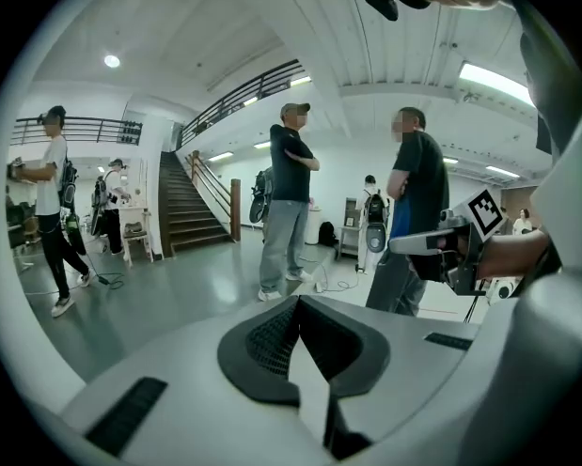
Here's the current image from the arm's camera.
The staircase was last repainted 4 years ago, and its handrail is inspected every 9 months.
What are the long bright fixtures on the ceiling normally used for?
Lighting the room

Tell me if point (290, 278) is nearer to the camera than 2 feet.
no

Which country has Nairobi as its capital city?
Nairobi is the capital city of Kenya.

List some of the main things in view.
People, stairs, railings, backpacks, ceiling lights, gripper

Between the staircase seen at (184, 211) and point (340, 100), what's the distance? Report lengths in feet. Number only.
11.3

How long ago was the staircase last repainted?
4 years ago

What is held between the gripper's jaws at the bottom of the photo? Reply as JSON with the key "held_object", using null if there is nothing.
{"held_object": null}

For this image, determine the depth of the staircase seen at (184, 211). Report lengths in feet. Number only.
8.4

Point (186, 180) vs point (208, 271): is the first one nearer the camera?
no

